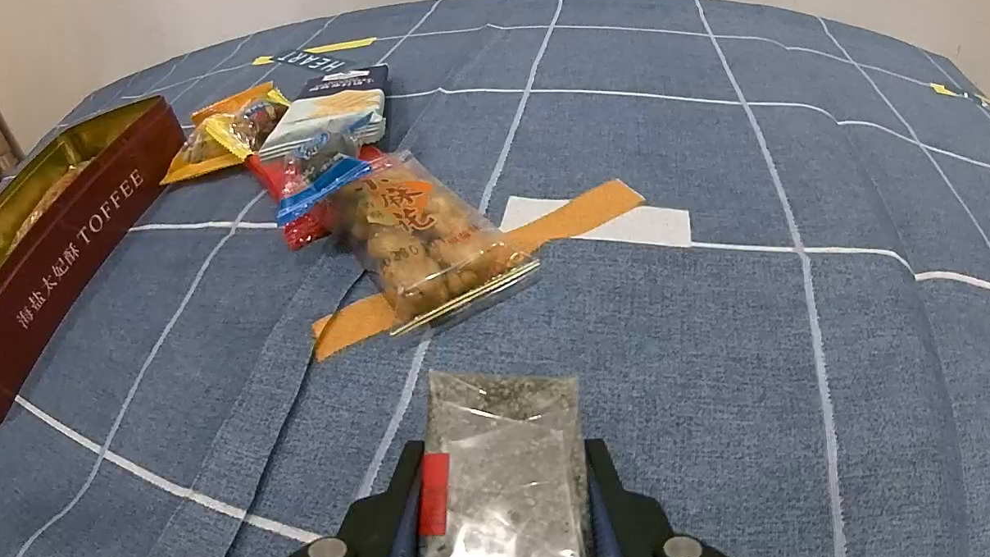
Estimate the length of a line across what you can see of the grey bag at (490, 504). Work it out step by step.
True size ≈ 3.3 cm
Edge pixels: (424, 501), (588, 509)
Apparent size = √((588 - 424)² + (509 - 501)²) = 164 px
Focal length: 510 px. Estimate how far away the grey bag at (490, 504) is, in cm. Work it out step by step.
Distance from the camera = focal length · true size / apparent size = 510 · 3.3 / 164 = 10.3 cm
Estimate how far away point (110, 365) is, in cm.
17.6
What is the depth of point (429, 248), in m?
0.17
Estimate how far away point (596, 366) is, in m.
0.15
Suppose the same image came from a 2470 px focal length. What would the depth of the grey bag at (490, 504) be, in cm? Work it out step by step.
Distance from the camera = focal length · true size / apparent size = 2470 · 3.3 / 164 = 49.7 cm
